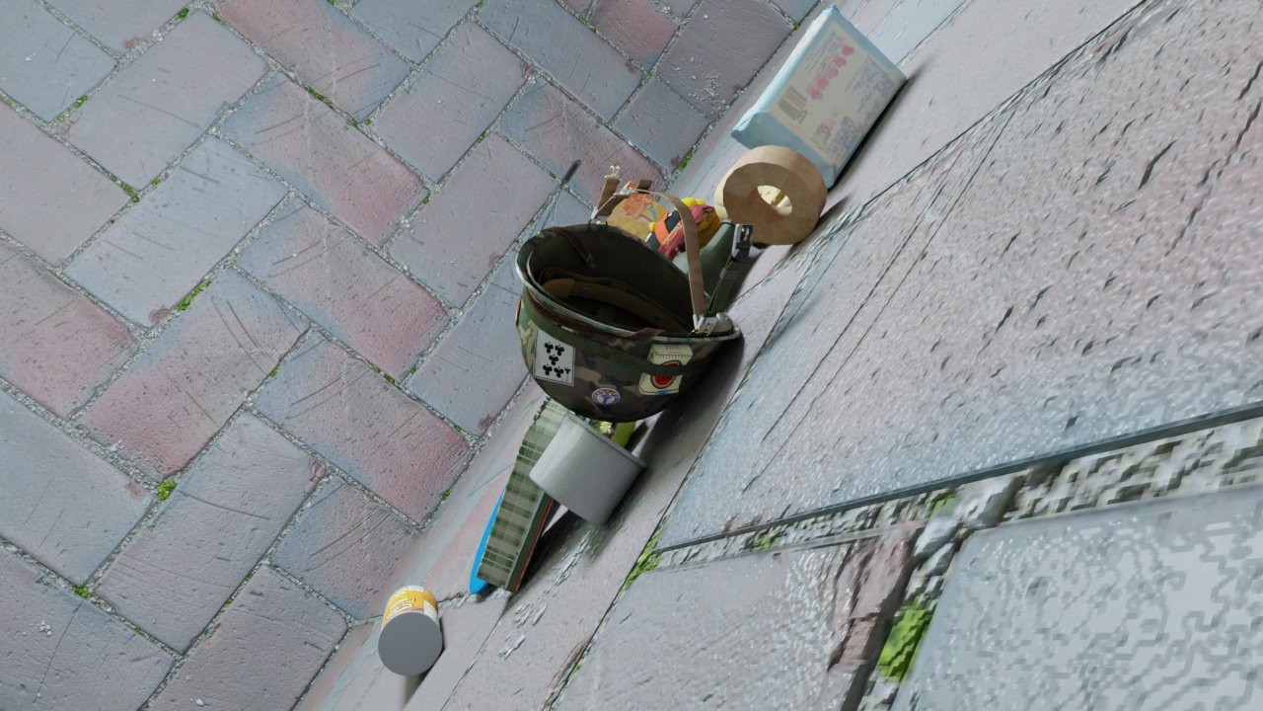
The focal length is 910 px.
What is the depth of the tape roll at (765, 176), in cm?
84.9
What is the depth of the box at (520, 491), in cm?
93.1
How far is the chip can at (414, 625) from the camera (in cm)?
117.8
